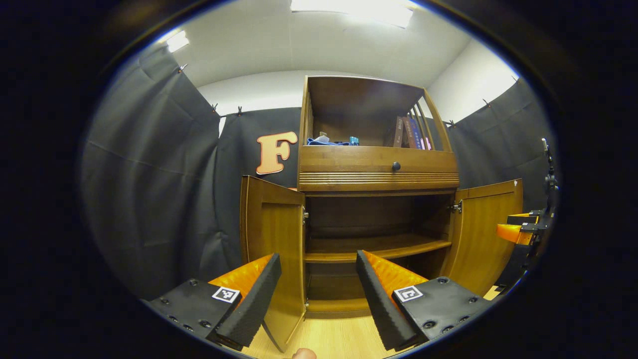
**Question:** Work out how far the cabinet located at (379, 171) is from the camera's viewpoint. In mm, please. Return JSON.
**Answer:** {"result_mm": 437}

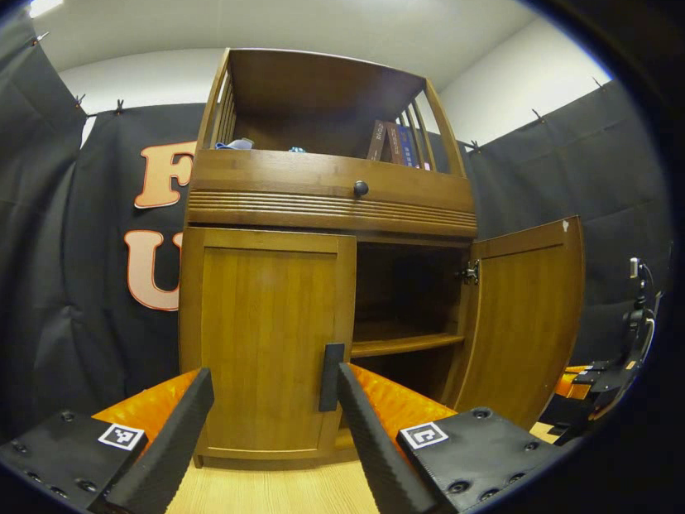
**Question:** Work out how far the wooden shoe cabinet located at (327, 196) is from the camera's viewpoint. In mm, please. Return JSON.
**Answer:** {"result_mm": 429}

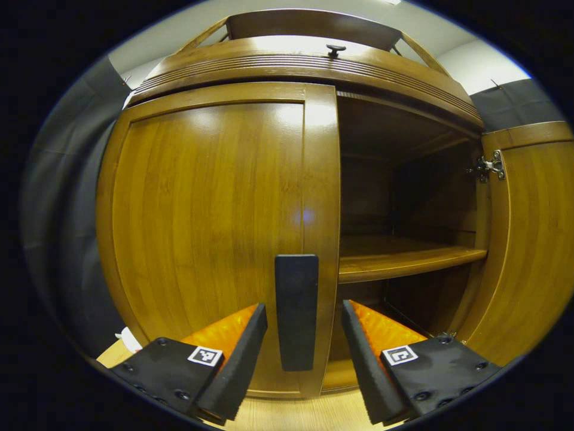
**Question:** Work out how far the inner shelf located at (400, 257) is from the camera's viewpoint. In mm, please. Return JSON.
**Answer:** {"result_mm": 208}

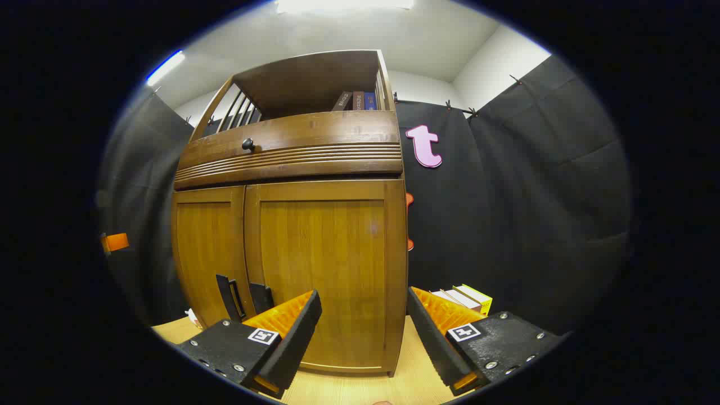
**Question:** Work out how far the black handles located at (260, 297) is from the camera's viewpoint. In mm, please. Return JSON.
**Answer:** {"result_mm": 254}

